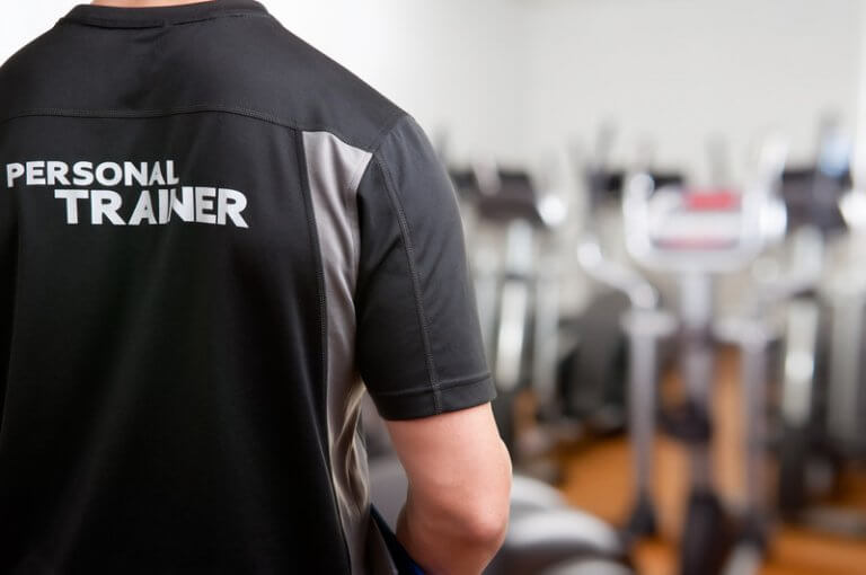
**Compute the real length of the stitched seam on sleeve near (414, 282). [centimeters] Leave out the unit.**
23.0

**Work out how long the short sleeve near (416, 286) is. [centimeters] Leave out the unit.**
26.1

